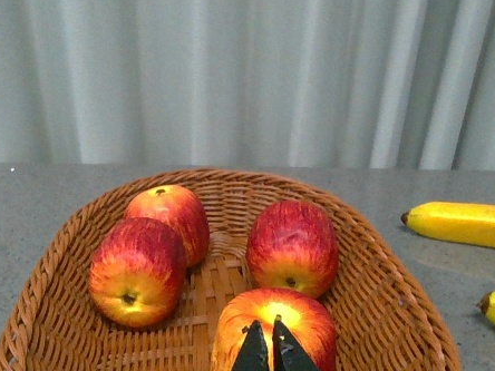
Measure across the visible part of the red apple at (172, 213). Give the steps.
True size ≈ 6.8 cm
Opposite edges: (144, 191), (209, 243)
Size in the image = √((209 - 144)² + (243 - 191)²) = 83 px
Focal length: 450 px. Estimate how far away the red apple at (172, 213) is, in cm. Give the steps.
Depth = focal length · true size / size in the image = 450 · 6.8 / 83 = 36.9 cm
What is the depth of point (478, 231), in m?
0.442
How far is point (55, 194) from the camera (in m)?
0.549
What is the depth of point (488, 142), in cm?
63.8
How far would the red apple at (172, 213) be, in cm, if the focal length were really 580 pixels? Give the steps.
Depth = focal length · true size / size in the image = 580 · 6.8 / 83 = 47.5 cm
